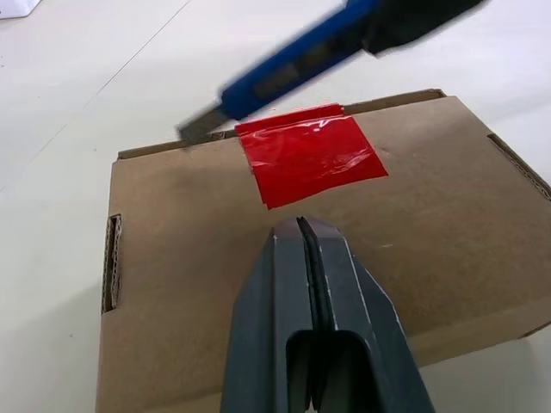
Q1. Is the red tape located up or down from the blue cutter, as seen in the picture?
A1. Down.

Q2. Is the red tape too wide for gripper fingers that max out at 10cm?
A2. No.

